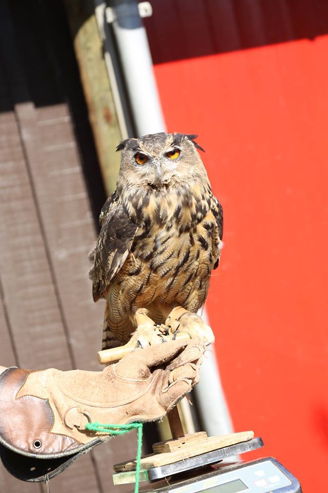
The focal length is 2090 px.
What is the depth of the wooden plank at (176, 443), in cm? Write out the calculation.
Edge pixels: (153, 451), (207, 435)
True span ≈ 10.0 cm
Span in pixels = √((207 - 153)² + (451 - 435)²) = 56 px
Depth = focal length × true span / span in pixels = 2090 × 10.0 / 56 = 373.2 cm
